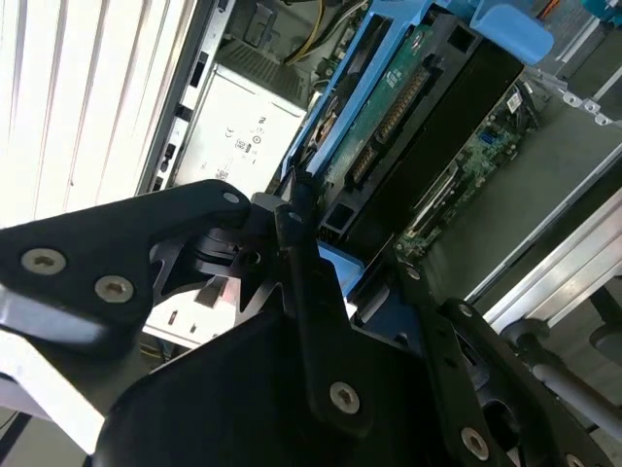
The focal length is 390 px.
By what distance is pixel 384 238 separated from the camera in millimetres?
130

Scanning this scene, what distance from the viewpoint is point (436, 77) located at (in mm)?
105

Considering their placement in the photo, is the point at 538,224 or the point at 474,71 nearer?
the point at 474,71

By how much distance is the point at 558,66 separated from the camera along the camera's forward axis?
304 millimetres

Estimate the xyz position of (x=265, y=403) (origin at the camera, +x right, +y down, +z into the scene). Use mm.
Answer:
(-7, 29, 65)

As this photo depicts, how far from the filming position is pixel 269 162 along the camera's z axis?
0.33 m

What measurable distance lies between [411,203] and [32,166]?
0.57m

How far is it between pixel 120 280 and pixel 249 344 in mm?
27

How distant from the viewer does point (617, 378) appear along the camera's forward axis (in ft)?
6.64

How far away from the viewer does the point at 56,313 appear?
61 millimetres

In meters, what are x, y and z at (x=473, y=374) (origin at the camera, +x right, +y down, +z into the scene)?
(0.045, 0.039, 0.104)

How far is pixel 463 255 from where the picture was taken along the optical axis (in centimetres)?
45.6

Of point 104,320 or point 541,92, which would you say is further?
point 541,92

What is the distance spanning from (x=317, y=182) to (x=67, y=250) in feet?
0.32

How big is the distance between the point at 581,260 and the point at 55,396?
2.230ft

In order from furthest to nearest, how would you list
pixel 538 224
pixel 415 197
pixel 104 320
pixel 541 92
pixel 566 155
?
pixel 541 92, pixel 566 155, pixel 538 224, pixel 415 197, pixel 104 320

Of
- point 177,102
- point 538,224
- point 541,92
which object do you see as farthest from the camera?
point 541,92

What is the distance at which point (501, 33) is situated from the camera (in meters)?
0.09

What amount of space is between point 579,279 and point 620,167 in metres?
0.35

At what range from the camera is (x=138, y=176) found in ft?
1.07

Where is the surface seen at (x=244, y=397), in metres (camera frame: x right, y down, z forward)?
(-0.011, 0.028, 0.064)

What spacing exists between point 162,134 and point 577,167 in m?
0.36

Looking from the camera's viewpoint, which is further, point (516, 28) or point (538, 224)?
point (538, 224)
